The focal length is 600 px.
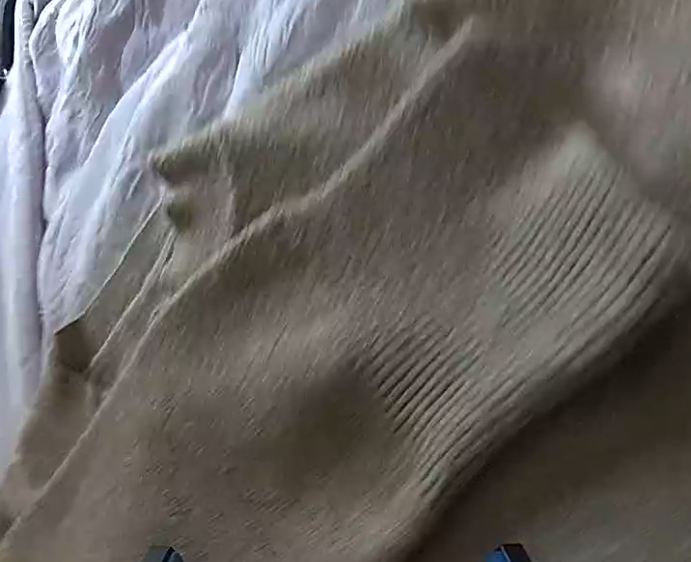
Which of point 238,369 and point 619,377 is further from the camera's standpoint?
point 238,369

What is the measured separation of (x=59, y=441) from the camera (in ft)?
0.851

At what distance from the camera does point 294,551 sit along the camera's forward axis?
142mm

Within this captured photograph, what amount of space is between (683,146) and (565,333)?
4.5 centimetres

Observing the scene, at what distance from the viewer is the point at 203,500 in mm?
169

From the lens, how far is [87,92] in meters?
0.334

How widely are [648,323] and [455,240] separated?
1.87 inches

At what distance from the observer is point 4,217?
413 mm

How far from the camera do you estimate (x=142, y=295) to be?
22.5 centimetres

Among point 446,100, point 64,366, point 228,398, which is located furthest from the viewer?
point 64,366

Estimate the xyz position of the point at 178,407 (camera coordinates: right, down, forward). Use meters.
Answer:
(-0.052, 0.038, 0.176)

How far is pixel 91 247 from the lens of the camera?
261 millimetres

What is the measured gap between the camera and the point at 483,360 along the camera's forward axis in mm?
118

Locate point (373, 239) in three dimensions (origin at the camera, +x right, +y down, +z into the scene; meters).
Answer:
(0.007, -0.010, 0.146)

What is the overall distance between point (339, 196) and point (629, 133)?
76 mm

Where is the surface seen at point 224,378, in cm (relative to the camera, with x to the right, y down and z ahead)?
(-3.4, 2.7, 16.4)

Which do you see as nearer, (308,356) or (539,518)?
(539,518)

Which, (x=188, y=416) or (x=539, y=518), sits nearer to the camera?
(x=539, y=518)

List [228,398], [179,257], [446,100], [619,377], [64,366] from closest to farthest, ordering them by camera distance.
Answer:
[619,377]
[446,100]
[228,398]
[179,257]
[64,366]

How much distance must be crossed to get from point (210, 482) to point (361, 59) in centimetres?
13.1

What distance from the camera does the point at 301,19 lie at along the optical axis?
7.05 inches

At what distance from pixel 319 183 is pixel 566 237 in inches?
2.83

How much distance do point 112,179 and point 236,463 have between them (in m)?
0.158
